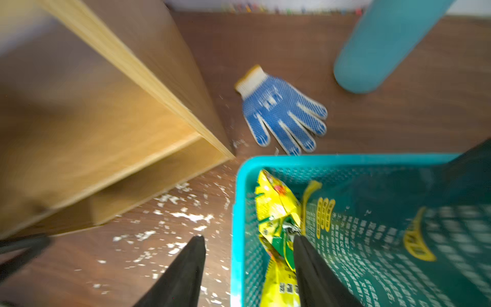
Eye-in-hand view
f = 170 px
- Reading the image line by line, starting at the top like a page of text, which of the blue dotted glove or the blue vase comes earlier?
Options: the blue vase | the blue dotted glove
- the blue vase
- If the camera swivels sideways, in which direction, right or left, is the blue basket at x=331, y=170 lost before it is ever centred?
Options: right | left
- left
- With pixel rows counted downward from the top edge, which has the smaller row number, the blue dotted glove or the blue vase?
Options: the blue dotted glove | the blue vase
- the blue vase
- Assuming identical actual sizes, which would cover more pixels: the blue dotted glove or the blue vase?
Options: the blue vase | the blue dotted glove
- the blue vase
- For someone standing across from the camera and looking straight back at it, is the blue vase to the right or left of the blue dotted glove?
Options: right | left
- left
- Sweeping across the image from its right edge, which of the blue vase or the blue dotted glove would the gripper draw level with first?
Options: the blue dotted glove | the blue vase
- the blue vase
